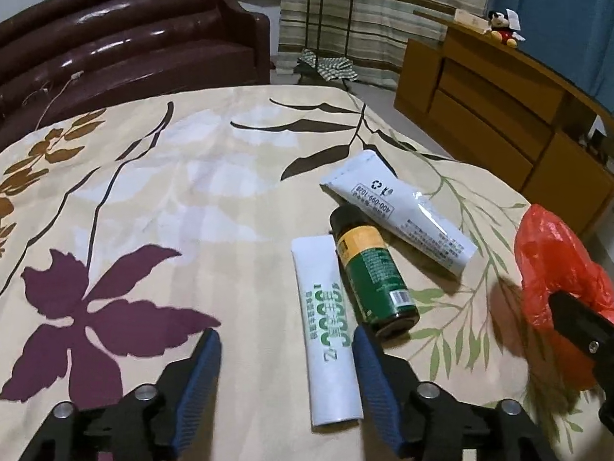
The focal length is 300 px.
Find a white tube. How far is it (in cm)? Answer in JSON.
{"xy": [334, 392], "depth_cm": 10.0}
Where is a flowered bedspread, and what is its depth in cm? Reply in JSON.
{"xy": [124, 230], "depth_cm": 15.8}
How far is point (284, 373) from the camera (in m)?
0.117
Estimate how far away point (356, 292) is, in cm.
13.0
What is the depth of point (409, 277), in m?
0.148
